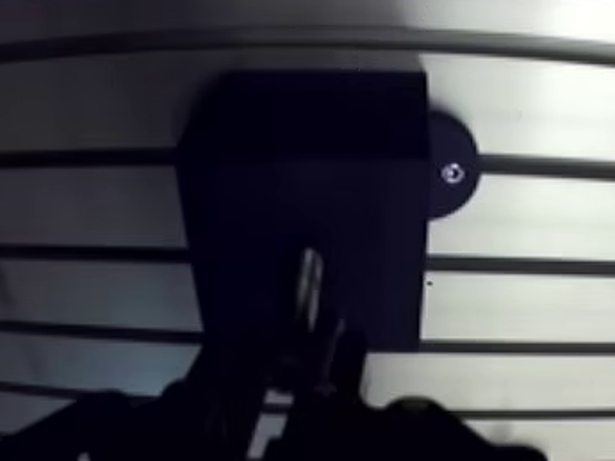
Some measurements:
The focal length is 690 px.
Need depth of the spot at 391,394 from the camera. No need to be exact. 13 in
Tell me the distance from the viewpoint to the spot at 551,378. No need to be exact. 13 in
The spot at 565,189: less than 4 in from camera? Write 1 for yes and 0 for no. 0
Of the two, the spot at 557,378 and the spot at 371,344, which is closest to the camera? the spot at 371,344
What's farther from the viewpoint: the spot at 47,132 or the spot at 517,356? the spot at 517,356
